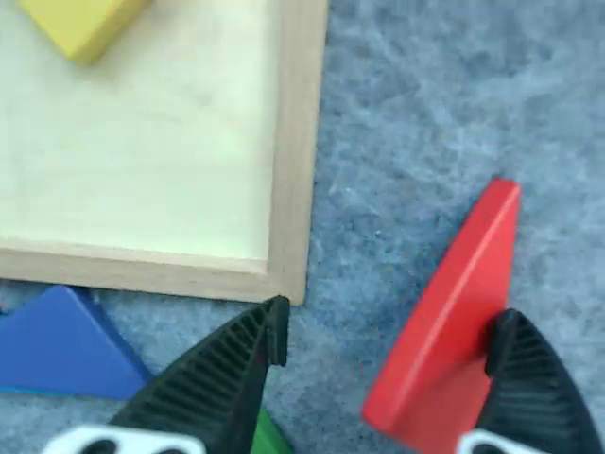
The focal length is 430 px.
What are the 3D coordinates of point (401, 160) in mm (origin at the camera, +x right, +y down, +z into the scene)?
(23, -18, 112)

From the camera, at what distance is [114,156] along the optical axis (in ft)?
0.384

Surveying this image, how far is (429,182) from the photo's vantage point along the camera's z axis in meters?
0.112

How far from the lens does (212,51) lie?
10.6 centimetres

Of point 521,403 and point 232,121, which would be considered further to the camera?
point 232,121

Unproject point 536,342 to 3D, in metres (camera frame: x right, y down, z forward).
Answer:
(0.050, 0.026, 0.096)

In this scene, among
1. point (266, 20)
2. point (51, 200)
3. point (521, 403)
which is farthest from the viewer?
point (51, 200)

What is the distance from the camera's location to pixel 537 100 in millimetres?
104

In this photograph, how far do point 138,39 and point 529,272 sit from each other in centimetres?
11.9

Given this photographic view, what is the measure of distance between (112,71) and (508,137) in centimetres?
10.2

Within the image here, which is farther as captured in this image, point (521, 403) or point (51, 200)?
point (51, 200)

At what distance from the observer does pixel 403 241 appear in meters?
0.118

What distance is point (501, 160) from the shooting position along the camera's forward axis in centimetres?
10.9

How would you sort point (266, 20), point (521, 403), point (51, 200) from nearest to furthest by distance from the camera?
point (521, 403), point (266, 20), point (51, 200)

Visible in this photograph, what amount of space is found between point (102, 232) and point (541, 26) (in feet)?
0.412

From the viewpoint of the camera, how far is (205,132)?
0.370 feet

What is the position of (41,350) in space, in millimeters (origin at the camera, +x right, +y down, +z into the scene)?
(-80, 36, 125)

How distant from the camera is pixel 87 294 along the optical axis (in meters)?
0.130

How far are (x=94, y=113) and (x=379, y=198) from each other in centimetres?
8.0

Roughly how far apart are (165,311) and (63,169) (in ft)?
0.164

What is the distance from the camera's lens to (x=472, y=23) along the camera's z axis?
10.1 centimetres

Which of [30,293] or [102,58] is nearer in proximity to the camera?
[102,58]

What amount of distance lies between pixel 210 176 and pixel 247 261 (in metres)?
0.025
